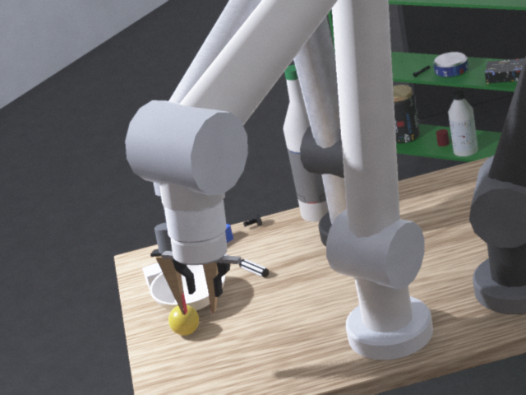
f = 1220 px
Question: how far away is the surface at [147, 267] from the camera in this shot
Round it.
Answer: It's 7 ft away.

Question: Camera-to-screwdriver near [254, 267] range? Round it.
Answer: It's 7 ft away.

Question: How far is the ball near [183, 322] from me, looking through this camera? Round it.
Answer: Looks like 7 ft.

Question: What's the depth to the surface at [338, 175]? Round it.
Answer: I'd say 7 ft.

Question: Which object, the surface at [151, 290] or the surface at [202, 27], has more distance to the camera?
Answer: The surface at [202, 27].

Question: Is distance camera to the surface at [468, 197] smaller than 5 ft? Yes or no?
Answer: no

Question: How far is the surface at [202, 27] from the ball near [183, 322]? Round it.
Answer: I'd say 12 ft.

